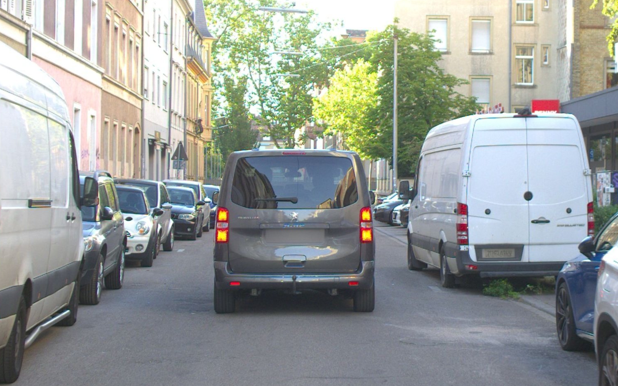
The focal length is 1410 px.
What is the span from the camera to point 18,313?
33.5ft

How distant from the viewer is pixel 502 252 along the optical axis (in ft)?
63.6

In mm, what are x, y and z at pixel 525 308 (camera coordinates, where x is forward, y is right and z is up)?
(17431, 2674, -1419)

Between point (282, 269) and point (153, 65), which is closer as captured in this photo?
point (282, 269)

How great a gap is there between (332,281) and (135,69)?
3743cm

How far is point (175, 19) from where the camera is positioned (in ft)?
218

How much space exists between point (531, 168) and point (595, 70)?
61933mm

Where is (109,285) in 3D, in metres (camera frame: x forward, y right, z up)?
(17.64, -2.49, -1.14)

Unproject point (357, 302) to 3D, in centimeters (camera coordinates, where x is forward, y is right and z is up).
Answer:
(1585, 54, -123)

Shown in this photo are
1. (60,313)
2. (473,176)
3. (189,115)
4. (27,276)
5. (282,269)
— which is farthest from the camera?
(189,115)

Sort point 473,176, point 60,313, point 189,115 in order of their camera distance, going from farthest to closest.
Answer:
1. point 189,115
2. point 473,176
3. point 60,313

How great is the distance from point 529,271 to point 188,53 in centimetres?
5569

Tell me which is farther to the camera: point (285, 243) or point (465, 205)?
point (465, 205)

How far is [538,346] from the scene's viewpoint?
13.4m

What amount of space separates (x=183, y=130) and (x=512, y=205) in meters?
53.6

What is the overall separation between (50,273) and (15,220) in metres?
2.08

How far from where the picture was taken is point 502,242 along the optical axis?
1937cm

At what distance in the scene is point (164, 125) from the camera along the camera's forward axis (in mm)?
62506

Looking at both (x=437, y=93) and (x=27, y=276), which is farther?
(x=437, y=93)

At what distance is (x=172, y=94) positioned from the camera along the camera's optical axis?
6580 cm

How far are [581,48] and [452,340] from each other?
68.1 m

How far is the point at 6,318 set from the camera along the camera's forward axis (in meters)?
9.70

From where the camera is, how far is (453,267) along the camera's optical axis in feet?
69.2
